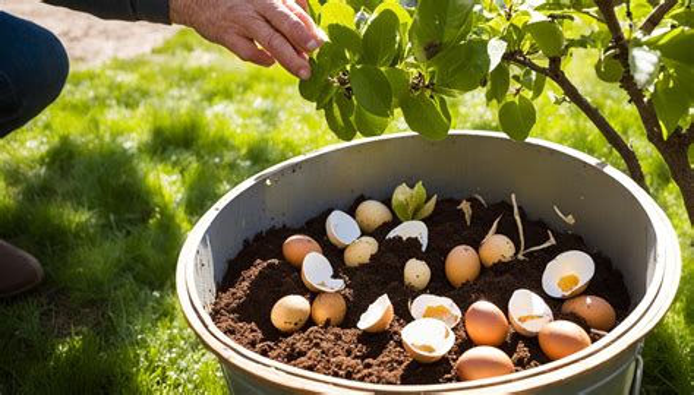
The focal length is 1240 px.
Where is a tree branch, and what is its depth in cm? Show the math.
Position in the image: (586, 110)
Edges: (517, 51), (647, 189)
Apparent span = sqrt((647 - 517)**2 + (189 - 51)**2) = 190 px
Actual span ~ 18.9 cm
Depth = focal length * actual span / apparent span = 1240 * 18.9 / 190 = 123.3 cm
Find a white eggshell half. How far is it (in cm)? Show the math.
Position in the image: (567, 268)
Edges: (543, 288), (592, 258)
Apparent span = sqrt((592 - 543)**2 + (288 - 258)**2) = 57 px
Actual span ~ 5.5 cm
Depth = focal length * actual span / apparent span = 1240 * 5.5 / 57 = 119.6 cm
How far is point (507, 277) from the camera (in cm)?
118.7
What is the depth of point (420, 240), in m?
1.255
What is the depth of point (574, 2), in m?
1.122
